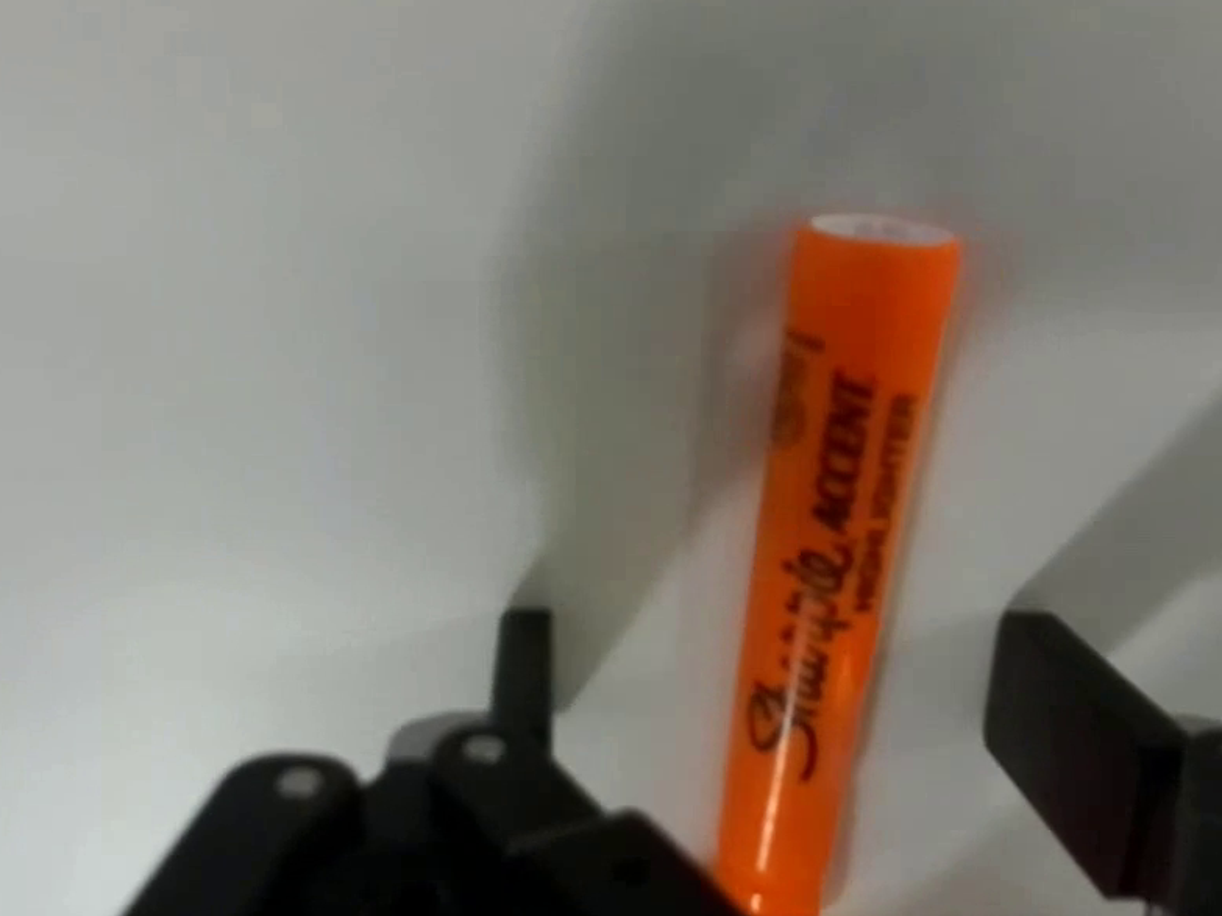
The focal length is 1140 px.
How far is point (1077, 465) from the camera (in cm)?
15.2
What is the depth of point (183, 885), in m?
0.099
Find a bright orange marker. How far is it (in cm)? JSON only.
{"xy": [873, 259], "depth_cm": 12.7}
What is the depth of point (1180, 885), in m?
0.093
